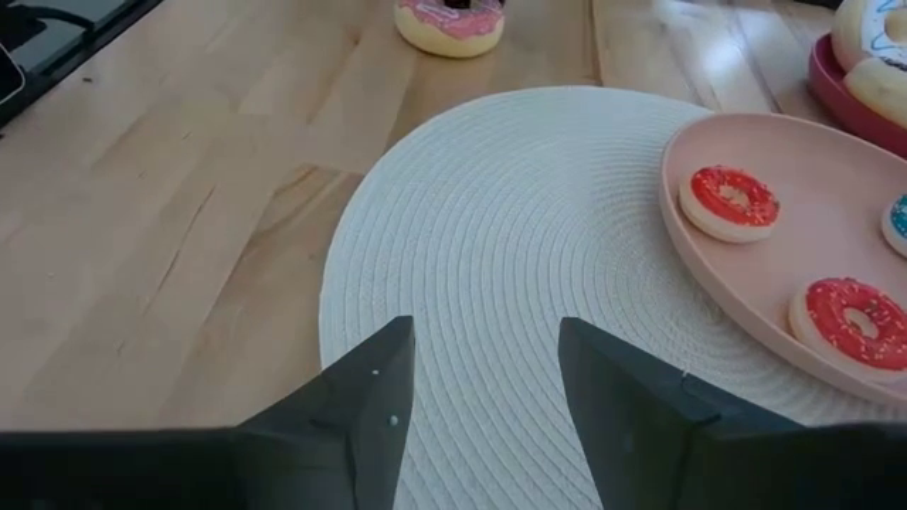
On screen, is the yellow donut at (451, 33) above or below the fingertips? Above
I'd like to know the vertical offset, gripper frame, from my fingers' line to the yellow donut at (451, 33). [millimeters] Up 91 millimetres
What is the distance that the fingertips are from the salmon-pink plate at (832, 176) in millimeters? Roughly 296 millimetres
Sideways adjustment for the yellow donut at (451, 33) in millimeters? Left 11 millimetres
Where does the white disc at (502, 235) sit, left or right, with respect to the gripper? Right
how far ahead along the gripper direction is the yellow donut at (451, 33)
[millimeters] Roughly 262 millimetres
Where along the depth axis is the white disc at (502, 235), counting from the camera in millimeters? Roughly 232 millimetres
